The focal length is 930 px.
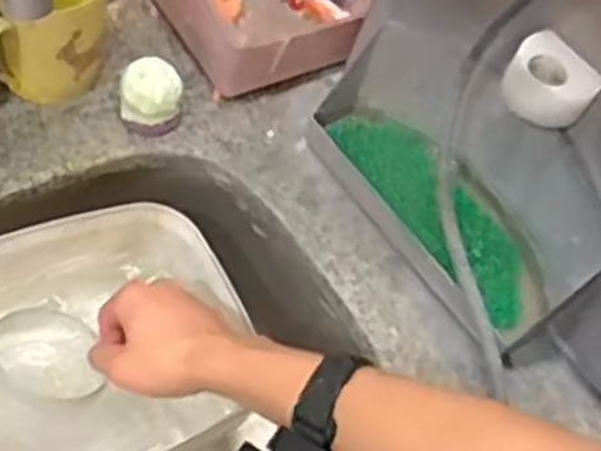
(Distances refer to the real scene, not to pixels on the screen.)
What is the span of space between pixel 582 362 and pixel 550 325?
0.031 m

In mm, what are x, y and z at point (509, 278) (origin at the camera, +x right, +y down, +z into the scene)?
(140, 37, 688)

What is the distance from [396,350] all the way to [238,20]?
30.2cm

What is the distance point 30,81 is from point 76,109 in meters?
0.050

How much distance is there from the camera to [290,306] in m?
0.753

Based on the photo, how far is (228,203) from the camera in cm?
75.5

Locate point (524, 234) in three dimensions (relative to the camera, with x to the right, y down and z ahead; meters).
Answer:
(0.152, 0.007, 0.700)

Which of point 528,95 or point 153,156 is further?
point 153,156

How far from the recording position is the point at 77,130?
696mm

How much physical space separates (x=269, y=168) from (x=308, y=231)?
0.201ft

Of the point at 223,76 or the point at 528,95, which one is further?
the point at 223,76

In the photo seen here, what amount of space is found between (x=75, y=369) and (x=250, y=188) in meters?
0.191

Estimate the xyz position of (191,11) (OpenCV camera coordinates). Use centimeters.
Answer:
(-8.6, -16.8, 73.1)

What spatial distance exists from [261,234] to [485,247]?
16.8 centimetres

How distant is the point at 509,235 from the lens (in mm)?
712

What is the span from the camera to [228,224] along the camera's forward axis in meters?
0.766

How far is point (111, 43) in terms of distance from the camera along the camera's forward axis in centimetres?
75.3

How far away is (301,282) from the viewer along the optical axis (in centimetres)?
72.7

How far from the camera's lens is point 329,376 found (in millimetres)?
507

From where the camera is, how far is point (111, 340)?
631 millimetres
